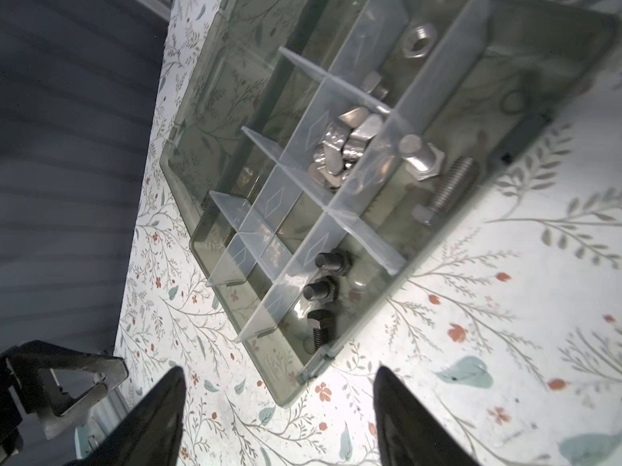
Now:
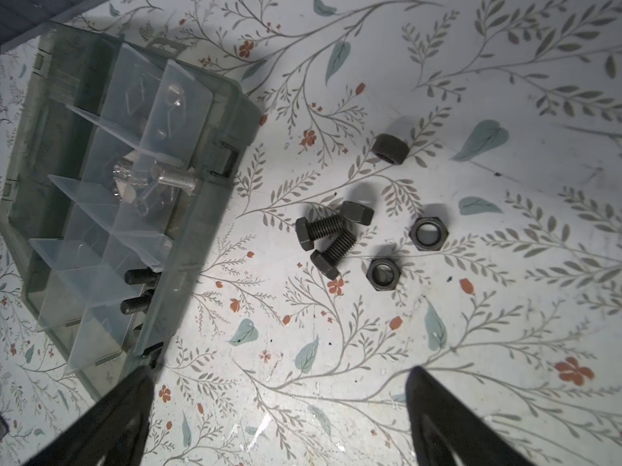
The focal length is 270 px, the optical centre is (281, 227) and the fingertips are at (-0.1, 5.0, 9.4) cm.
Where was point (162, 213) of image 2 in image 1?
[366, 194]
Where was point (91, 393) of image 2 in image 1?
[254, 363]
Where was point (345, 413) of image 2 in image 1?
out of view
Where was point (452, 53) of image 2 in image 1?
out of view
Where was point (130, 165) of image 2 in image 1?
[348, 129]
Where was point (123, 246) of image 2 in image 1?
[337, 227]
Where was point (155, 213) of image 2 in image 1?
[363, 192]
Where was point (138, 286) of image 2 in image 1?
[316, 269]
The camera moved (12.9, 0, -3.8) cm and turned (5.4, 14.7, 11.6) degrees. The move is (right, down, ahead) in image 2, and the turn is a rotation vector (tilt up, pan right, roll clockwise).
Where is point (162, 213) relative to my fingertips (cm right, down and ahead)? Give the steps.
Match in image 1: (366, 194)
Lens distortion: small
With the camera's turn undone = (366, 194) rotated by (-5.4, -14.7, -11.6) degrees = (289, 212)
Disparity in x = 289 − 162 = 127 px
Pixels from centre = 289 − 281 = 8 px
Depth = (focal length × move right − pixels from centre × move ahead) / disparity = (270 × 12.9 − 8 × (-3.8)) / 127 = (3483 − (-30.4)) / 127 = 3513.4 / 127 = 27.7 cm
Right of the camera = (x − centre x) × depth / focal length = (162 − 281) × 27.7 / 270 = -12.2 cm
Down from the camera = (y − centre y) × depth / focal length = (213 − 227) × 27.7 / 270 = -1.4 cm
Offset = (right, down, depth) − fingertips = (-12.2, -1.4, 27.7) − (-0.1, 5.0, 9.4) = (-12.1, -6.4, 18.3) cm
Would the fingertips close on that exact spot? no
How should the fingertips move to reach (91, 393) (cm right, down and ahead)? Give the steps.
Match in image 1: (254, 363)
Lens distortion: small
With the camera's turn undone = (254, 363) rotated by (-5.4, -14.7, -11.6) degrees = (212, 415)
Disparity in x = 212 − 91 = 121 px
Pixels from centre = 212 − 281 = -69 px
Depth = (focal length × move right − pixels from centre × move ahead) / disparity = (270 × 12.9 − (-69) × (-3.8)) / 121 = (3483 − 262.2) / 121 = 3220.8 / 121 = 26.6 cm
Right of the camera ≈ -18.7 cm
Down from the camera ≈ 15.4 cm
Offset = (right, down, depth) − fingertips = (-18.7, 15.4, 26.6) − (-0.1, 5.0, 9.4) = (-18.6, 10.4, 17.2) cm
Would the fingertips close on that exact spot? no
